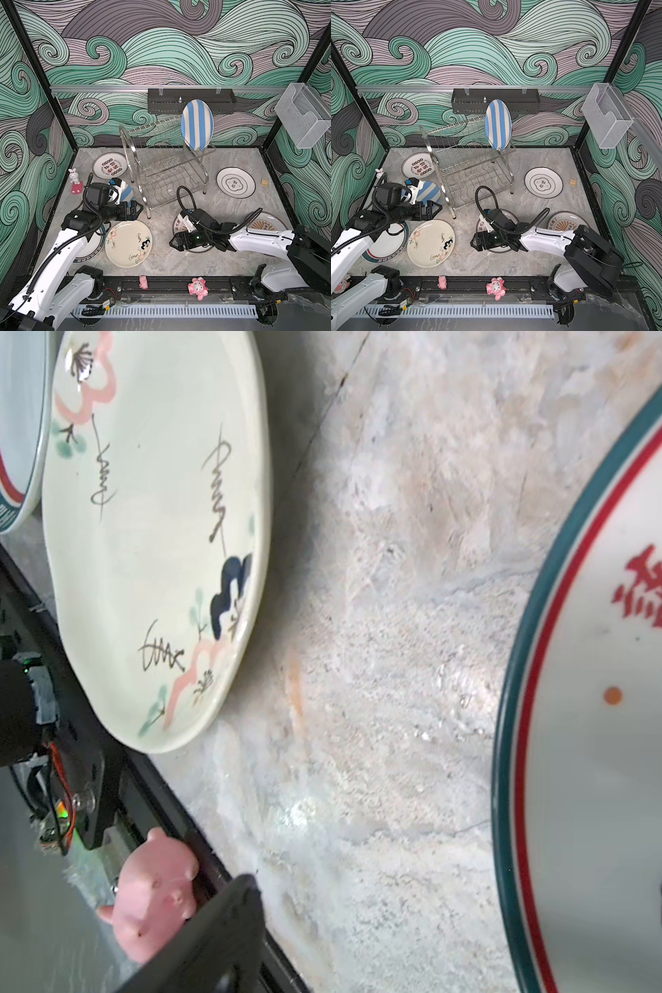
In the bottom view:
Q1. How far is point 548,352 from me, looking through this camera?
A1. 10.0 cm

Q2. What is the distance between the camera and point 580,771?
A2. 9.2 cm

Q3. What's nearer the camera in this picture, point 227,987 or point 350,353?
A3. Point 227,987

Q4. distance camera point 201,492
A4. 21.1 cm

